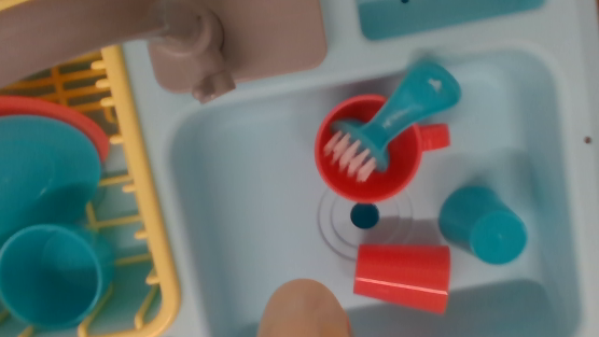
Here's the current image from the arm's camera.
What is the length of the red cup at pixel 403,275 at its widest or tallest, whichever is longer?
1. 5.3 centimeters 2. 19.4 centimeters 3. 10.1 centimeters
1

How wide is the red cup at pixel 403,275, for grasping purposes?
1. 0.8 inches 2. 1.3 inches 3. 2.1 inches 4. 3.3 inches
2

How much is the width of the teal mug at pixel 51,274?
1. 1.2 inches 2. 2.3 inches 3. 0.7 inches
2

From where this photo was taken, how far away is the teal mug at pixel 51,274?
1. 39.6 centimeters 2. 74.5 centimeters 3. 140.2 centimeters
1

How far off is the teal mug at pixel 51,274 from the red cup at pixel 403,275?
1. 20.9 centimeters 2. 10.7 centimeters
1

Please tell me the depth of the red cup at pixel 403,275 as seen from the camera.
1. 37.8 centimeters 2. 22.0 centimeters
1

